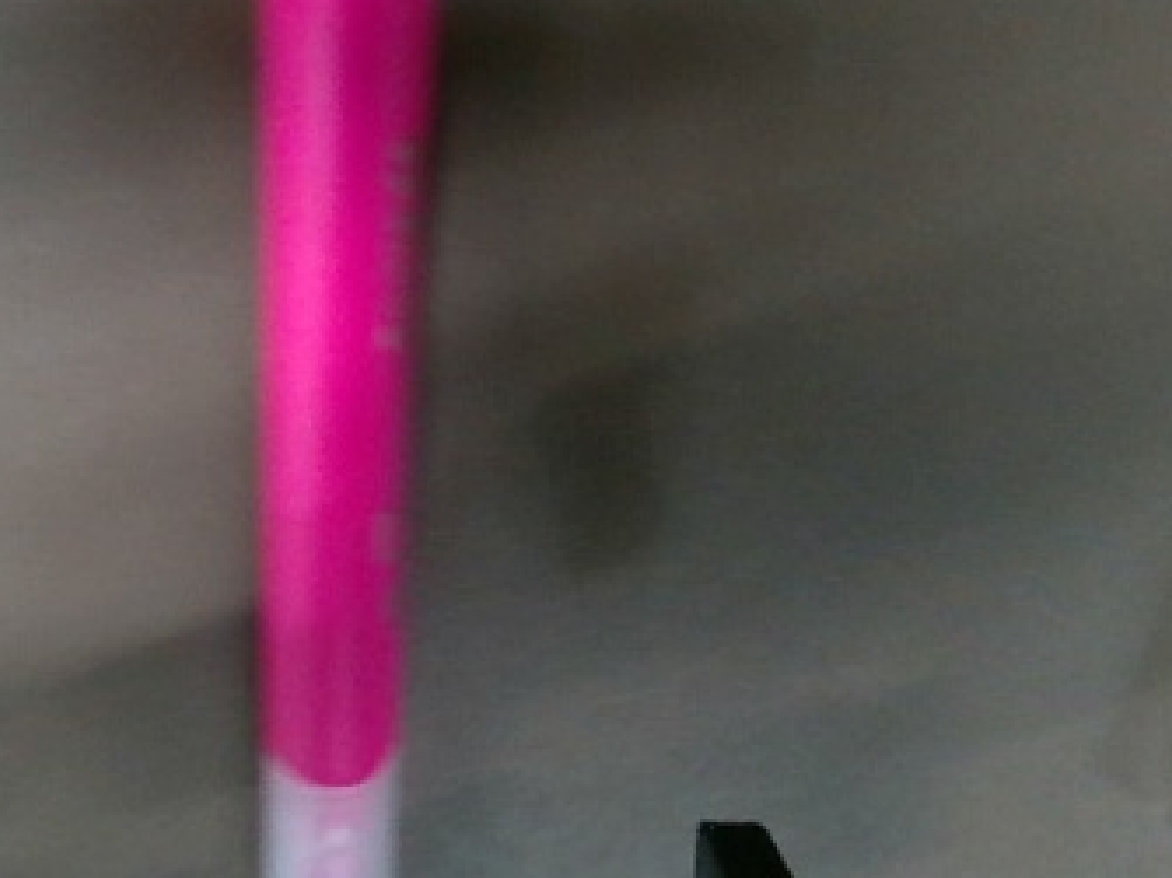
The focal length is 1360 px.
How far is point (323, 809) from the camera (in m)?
0.166
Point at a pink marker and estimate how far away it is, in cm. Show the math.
Location: (334, 435)
Edges: (260, 440), (407, 440)
Size in pixels = 407 - 260 = 147 px
Physical size ≈ 1.6 cm
Depth = focal length · physical size / size in pixels = 1360 · 1.6 / 147 = 14.8 cm
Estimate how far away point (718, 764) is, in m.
0.183
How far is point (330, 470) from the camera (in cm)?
14.5
